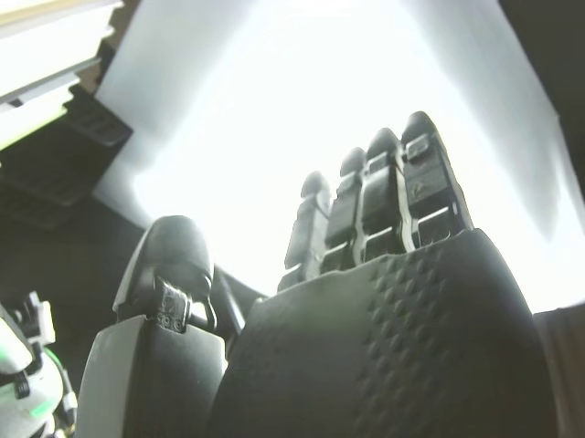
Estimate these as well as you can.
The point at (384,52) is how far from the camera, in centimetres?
37.1 cm.

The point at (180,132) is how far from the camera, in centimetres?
53.1 cm.

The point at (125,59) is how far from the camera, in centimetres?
46.4 cm.

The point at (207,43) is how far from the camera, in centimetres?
42.2 cm.

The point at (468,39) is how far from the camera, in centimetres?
33.6 cm.

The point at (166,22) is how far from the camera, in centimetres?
41.4 cm.

